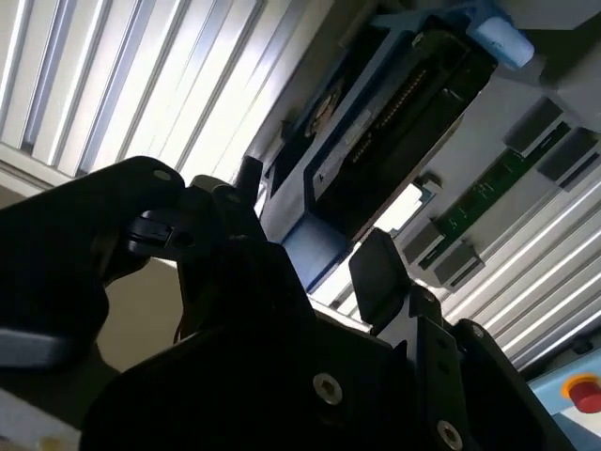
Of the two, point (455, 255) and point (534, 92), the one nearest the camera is point (534, 92).
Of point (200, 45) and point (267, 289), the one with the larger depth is point (200, 45).
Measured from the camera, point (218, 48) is 9.4 inches away.
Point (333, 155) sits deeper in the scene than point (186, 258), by 1.3 inches.
